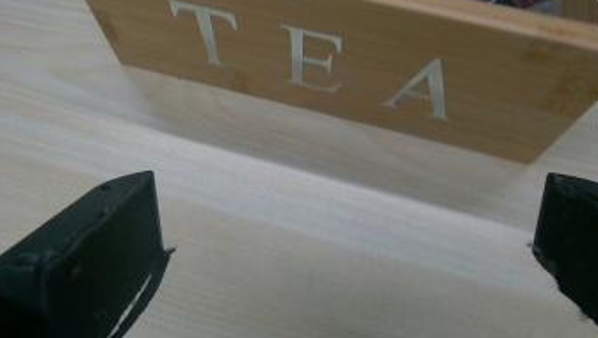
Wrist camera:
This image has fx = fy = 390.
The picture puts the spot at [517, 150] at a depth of 7.2 inches.
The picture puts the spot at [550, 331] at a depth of 6.0 inches.
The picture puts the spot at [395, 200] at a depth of 7.1 inches.
